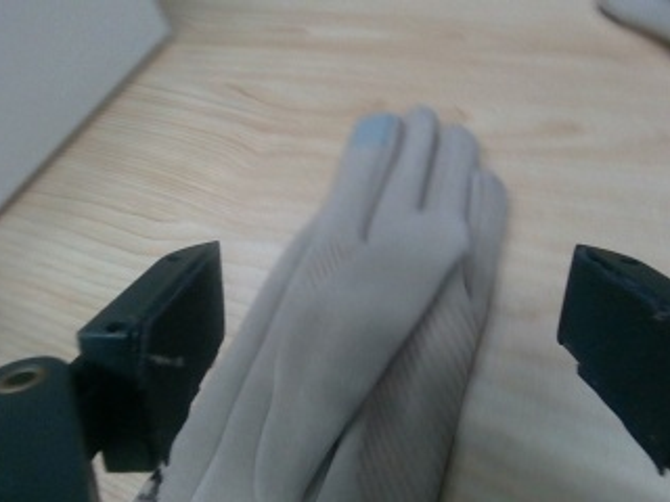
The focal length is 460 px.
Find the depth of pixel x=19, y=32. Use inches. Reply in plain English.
Judging by eye, pixel x=19, y=32 is 9.0 inches from the camera.

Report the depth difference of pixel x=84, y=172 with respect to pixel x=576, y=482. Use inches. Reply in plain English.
Subtracting the depth of pixel x=576, y=482 from that of pixel x=84, y=172 gives 4.8 inches.

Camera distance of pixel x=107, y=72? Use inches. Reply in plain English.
In this image, the depth of pixel x=107, y=72 is roughly 10.9 inches.

